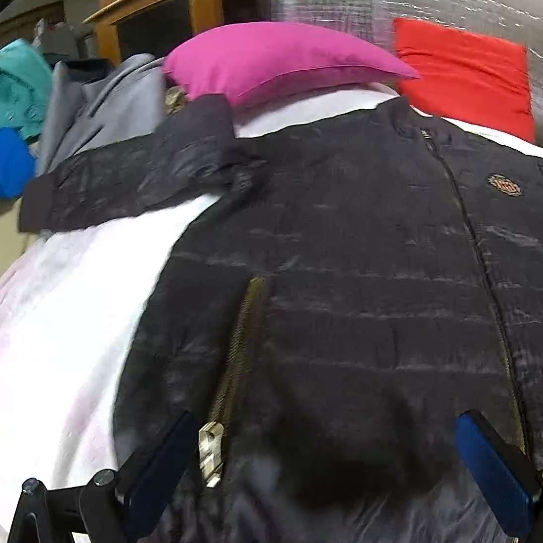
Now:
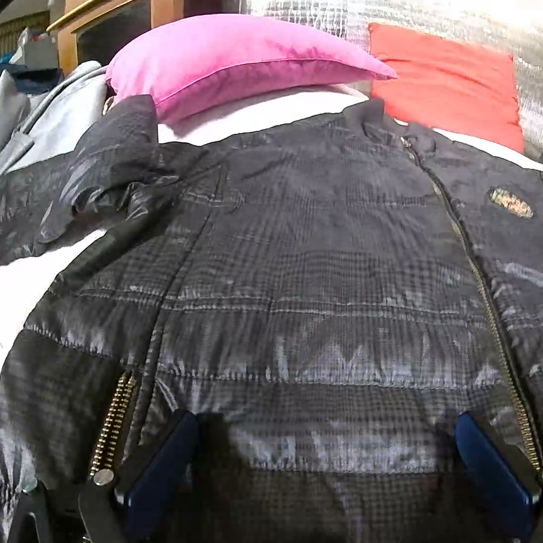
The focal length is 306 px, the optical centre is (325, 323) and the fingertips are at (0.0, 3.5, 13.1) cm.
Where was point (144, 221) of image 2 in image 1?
[251, 191]
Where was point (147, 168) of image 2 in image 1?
[245, 154]
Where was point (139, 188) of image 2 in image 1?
[242, 168]
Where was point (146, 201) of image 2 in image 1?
[250, 177]
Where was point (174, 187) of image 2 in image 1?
[266, 169]
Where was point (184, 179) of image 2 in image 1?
[269, 163]
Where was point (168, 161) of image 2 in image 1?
[255, 149]
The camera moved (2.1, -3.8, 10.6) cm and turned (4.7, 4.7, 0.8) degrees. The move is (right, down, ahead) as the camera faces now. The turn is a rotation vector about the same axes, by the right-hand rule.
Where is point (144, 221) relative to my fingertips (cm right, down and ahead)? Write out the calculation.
Same point in image 1: (251, 191)
Lens distortion: too large to triangulate
Depth by eye ≈ 16.5 cm
Right of the camera ≈ -11.8 cm
Down from the camera ≈ -6.6 cm
From the fingertips = (right, down, depth) - fingertips = (-11.8, -6.6, 16.5) - (0.0, 3.5, 13.1) = (-11.8, -10.1, 3.4) cm
Between the fingers? no
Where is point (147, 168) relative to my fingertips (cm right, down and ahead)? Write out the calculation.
Same point in image 1: (245, 154)
Lens distortion: too large to triangulate
Depth by eye ≈ 18.3 cm
Right of the camera ≈ -13.6 cm
Down from the camera ≈ -11.9 cm
From the fingertips = (right, down, depth) - fingertips = (-13.6, -11.9, 18.3) - (0.0, 3.5, 13.1) = (-13.6, -15.4, 5.2) cm
Between the fingers? no
